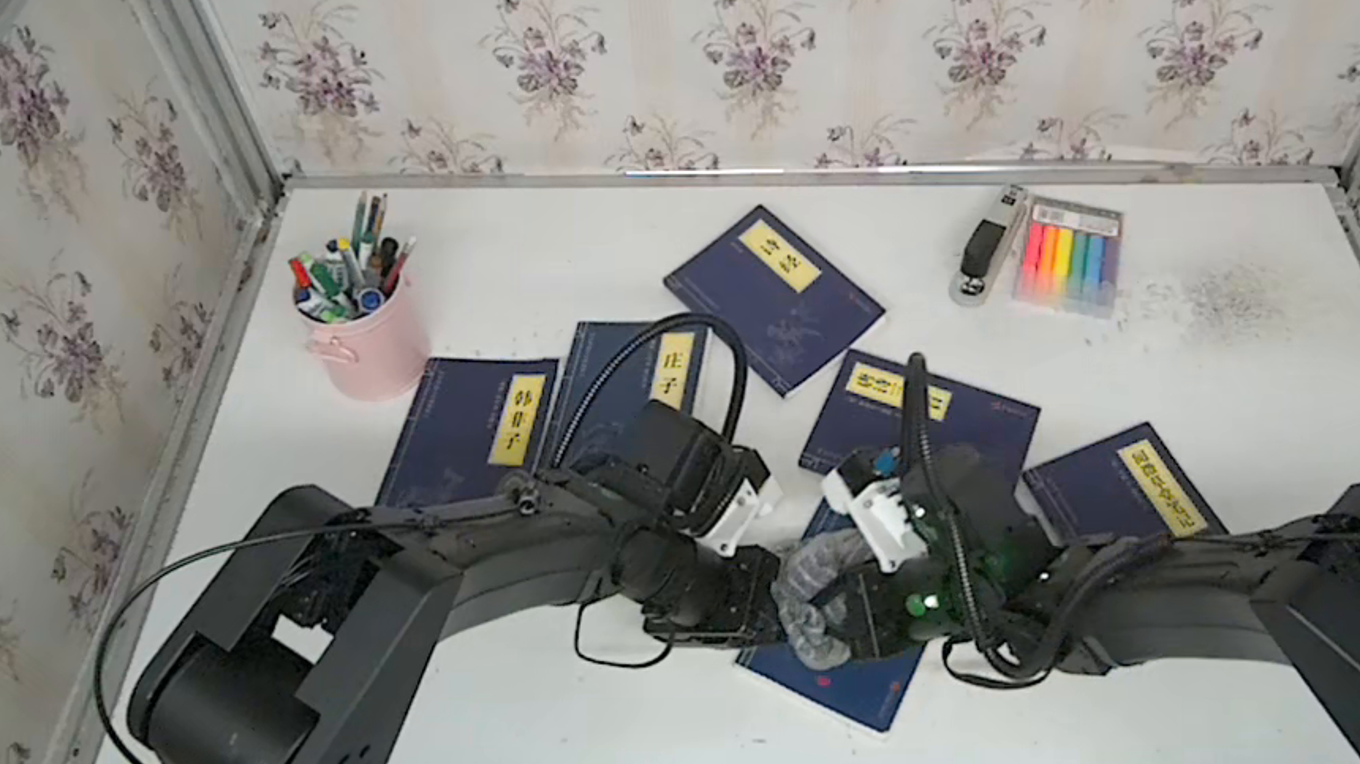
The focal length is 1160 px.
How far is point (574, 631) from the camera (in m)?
0.786
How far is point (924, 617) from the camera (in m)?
0.804
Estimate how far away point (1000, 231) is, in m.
1.126
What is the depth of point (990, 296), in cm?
114.2
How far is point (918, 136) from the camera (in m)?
1.261
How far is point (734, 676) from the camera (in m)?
0.896
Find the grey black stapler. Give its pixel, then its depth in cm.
(986, 260), 110.1 cm
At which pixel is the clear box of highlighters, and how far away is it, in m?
(1069, 255), 1.159 m
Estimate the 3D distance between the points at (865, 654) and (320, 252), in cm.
57.8
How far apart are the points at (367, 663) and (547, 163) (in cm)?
84.3
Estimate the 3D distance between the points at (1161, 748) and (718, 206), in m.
0.700
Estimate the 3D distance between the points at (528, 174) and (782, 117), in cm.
28.7
